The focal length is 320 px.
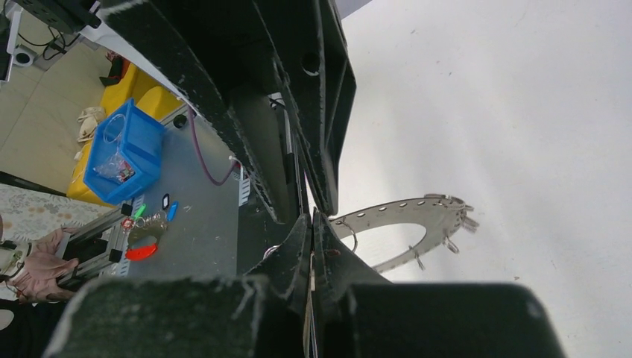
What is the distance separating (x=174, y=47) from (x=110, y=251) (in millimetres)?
819

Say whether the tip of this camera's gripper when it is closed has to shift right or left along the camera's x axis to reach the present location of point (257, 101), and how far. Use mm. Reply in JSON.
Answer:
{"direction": "left", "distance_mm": 25}

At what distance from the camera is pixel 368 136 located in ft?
1.70

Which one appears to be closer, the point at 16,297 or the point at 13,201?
the point at 16,297

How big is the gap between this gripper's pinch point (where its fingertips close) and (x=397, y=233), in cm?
29.5

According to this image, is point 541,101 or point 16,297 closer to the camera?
point 541,101

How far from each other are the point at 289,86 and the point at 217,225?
0.54 meters

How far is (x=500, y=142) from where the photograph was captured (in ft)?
1.31

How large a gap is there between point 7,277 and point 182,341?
3.796 feet

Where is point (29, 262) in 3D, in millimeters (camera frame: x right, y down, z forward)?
(-749, 209, 832)

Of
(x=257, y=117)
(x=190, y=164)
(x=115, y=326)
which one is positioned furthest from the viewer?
(x=190, y=164)

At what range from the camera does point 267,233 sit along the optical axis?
54.1cm

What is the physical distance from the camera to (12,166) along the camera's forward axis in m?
2.15

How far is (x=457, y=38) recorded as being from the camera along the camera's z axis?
50.5 centimetres

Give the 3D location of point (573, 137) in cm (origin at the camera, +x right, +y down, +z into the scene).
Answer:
(28.9, -5.0, 35.8)

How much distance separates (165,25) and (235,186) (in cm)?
55.2

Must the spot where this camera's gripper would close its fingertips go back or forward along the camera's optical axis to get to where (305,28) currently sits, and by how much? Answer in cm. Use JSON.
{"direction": "back", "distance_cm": 3.5}

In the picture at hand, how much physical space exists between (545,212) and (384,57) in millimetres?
368

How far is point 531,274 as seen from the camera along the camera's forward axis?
325 mm

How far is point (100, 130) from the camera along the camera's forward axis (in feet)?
2.91

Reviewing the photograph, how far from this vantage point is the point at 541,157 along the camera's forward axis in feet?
1.20

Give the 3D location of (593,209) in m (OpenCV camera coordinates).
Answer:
(0.279, 0.028, 0.320)

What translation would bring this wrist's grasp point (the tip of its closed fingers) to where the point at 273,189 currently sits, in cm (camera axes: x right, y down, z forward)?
(-1.9, -1.4, 0.6)

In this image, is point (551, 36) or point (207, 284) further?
point (551, 36)

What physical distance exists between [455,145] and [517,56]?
0.498 feet

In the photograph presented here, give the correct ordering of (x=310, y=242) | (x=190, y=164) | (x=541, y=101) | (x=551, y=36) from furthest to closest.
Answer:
1. (x=190, y=164)
2. (x=551, y=36)
3. (x=541, y=101)
4. (x=310, y=242)

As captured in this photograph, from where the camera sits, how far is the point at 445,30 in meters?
0.53
